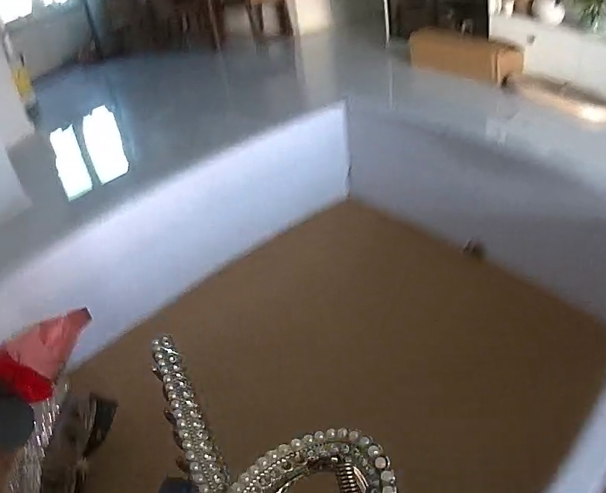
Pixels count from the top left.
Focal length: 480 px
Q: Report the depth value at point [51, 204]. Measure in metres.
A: 1.84
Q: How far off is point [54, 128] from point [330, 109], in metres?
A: 2.91
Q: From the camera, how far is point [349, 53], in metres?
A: 3.17
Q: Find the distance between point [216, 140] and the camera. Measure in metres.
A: 2.15
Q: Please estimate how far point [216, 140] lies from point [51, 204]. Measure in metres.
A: 0.78
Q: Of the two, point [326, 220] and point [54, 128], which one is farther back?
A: point [54, 128]
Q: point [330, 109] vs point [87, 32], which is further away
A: point [87, 32]
